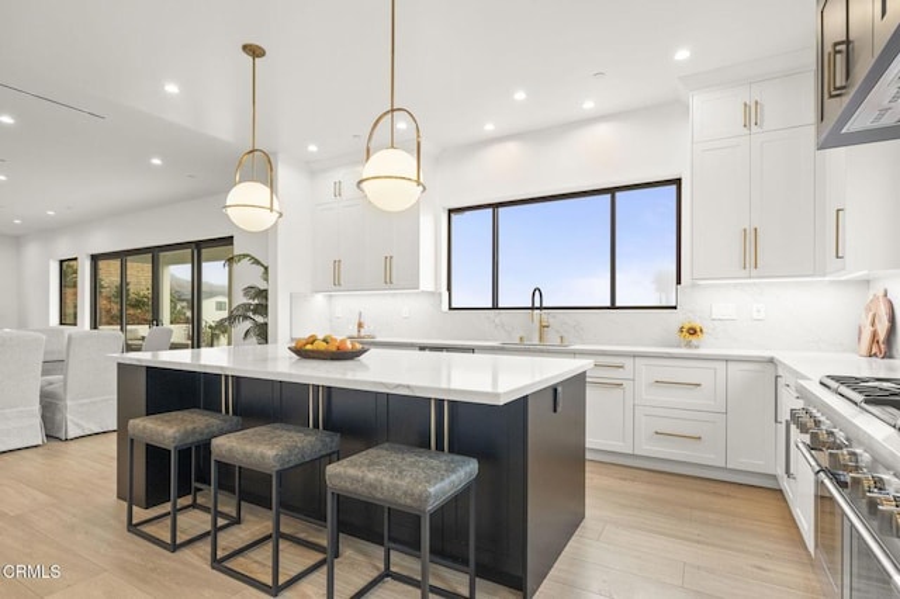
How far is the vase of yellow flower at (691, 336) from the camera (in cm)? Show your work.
Edges: (691, 321), (691, 348)
Actual size ≈ 20.2 cm
Size in the image = 348 - 321 = 27 px
Focal length ≈ 490 px
Distance from the camera = focal length * actual size / size in the image = 490 * 20.2 / 27 = 366.6 cm
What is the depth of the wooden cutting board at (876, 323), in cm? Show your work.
Edges: (883, 288), (873, 357)
Actual size ≈ 40.3 cm
Size in the image = sqrt((883 - 873)^2 + (357 - 288)^2) = 70 px
Distance from the camera = focal length * actual size / size in the image = 490 * 40.3 / 70 = 282.1 cm
